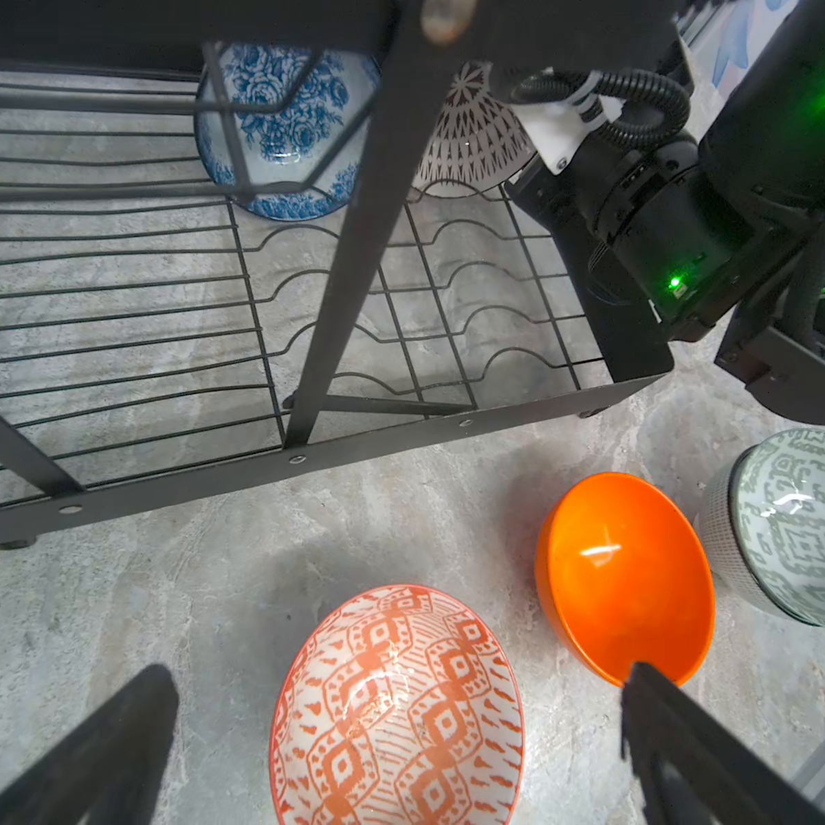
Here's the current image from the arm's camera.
Vertical direction of the blue-white floral bowl located at column 289, row 139 from the dish rack located at column 115, row 348 in the frame: up
In the photo, the blue-white floral bowl located at column 289, row 139 appears, relative to the dish rack located at column 115, row 348, more to the right.
